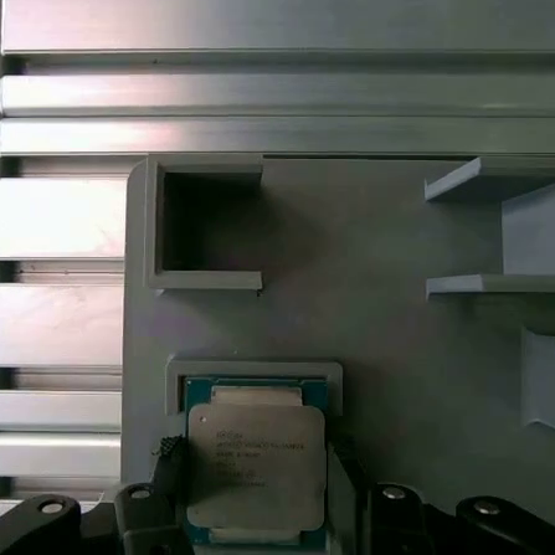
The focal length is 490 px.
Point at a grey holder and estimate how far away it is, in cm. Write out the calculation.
Location: (544, 194)
Endpoints: (509, 158), (512, 292)
Apparent size = sqrt((512 - 509)**2 + (292 - 158)**2) = 134 px
Real size ~ 3.8 cm
Depth = focal length * real size / apparent size = 490 * 3.8 / 134 = 13.9 cm
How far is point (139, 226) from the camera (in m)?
0.18
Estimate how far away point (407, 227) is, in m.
0.18
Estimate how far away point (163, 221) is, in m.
0.14
